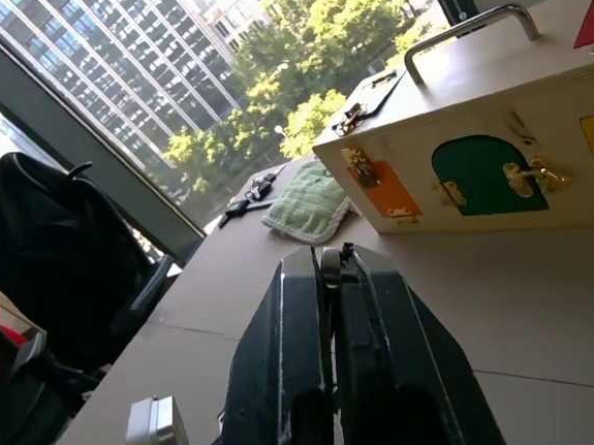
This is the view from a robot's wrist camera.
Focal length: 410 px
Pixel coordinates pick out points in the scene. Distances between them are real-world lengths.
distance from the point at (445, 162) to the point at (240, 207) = 48.8 centimetres
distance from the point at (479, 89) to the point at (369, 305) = 23.9 centimetres
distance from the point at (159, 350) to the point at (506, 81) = 56.1 centimetres
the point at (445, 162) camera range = 31.5 centimetres
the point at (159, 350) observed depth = 60.8 centimetres
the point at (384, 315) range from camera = 6.9 centimetres
